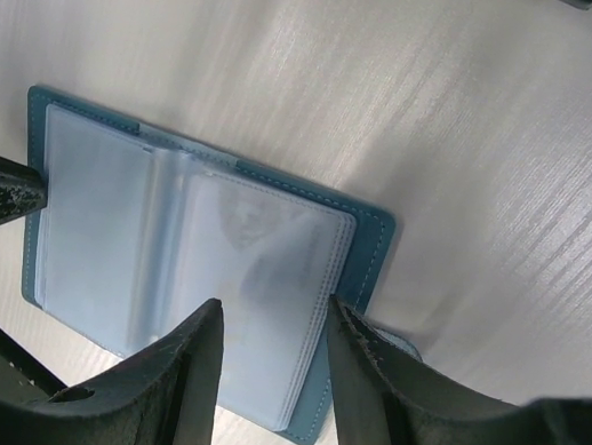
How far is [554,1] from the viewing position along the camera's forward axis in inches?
4.45

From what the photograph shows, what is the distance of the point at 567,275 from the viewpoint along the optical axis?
126mm

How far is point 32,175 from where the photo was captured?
0.18 meters

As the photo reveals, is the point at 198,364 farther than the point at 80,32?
No

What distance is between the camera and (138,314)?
0.19m

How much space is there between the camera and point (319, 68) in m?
0.14

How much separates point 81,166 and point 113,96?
1.23 inches

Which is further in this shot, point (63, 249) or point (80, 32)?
point (63, 249)

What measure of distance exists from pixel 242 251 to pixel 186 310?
0.124 feet

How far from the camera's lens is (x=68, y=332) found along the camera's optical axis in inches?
8.57

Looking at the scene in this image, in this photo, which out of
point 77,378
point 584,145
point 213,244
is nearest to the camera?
point 584,145

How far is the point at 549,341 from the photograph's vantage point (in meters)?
0.13

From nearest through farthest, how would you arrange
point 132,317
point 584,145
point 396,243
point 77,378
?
point 584,145
point 396,243
point 132,317
point 77,378

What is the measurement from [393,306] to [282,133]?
0.07 m

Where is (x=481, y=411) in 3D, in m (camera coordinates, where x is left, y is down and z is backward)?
(-0.027, 0.027, -0.063)

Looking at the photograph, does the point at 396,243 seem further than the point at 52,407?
Yes

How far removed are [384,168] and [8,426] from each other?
120 mm

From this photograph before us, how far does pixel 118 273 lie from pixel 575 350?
0.17m

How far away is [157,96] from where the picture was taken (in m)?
0.16

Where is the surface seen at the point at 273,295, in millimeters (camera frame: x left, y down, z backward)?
(8, 27, -163)

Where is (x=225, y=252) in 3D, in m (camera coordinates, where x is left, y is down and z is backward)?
(0.026, 0.011, -0.164)

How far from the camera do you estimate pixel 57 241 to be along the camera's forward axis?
194 mm

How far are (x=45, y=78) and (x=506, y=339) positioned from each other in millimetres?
196
